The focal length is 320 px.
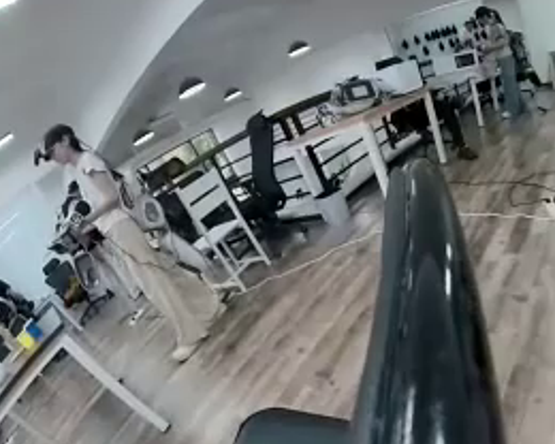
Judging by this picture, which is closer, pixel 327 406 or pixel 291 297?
pixel 327 406

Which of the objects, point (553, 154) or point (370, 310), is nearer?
point (370, 310)

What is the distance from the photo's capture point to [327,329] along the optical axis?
1593 millimetres

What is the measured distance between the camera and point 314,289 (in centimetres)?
206.3

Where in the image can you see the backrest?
(417, 400)

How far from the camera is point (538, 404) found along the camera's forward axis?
2.130 ft

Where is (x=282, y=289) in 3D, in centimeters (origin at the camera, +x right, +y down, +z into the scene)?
(2.8, 46.3, 229.9)

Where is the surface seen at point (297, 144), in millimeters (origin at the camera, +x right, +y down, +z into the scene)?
(155, -657, 2904)

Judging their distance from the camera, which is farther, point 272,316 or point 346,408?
point 272,316

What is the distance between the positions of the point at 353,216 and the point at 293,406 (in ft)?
6.533

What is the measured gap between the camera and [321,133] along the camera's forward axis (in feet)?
8.776

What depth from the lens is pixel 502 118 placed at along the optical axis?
4.249 metres

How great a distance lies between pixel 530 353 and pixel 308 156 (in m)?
2.636

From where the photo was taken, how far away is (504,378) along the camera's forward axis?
80.2 cm

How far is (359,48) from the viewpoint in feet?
20.715

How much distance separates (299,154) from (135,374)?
2291mm

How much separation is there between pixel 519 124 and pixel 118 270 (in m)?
5.469

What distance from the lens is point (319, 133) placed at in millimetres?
2726
